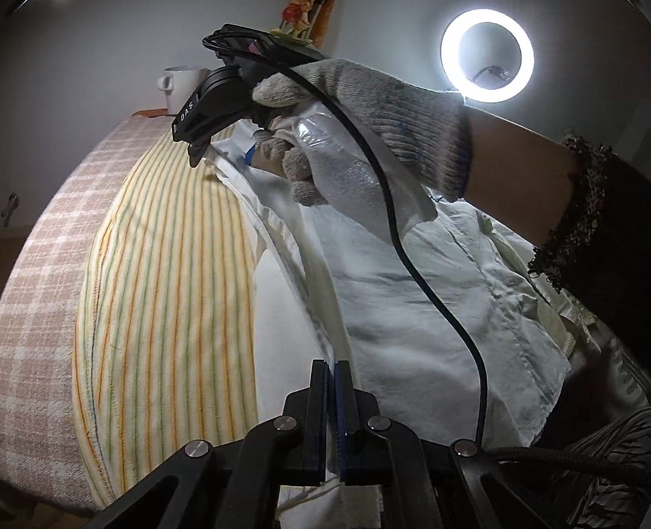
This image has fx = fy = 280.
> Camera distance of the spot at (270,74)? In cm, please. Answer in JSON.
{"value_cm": 14.9}
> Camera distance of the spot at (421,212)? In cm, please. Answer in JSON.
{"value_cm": 14.0}
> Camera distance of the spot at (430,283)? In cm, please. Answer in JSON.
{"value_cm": 27.4}
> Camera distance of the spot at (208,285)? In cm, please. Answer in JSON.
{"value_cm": 20.3}
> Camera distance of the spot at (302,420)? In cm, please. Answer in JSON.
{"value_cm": 7.7}
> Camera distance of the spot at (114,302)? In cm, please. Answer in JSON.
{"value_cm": 16.3}
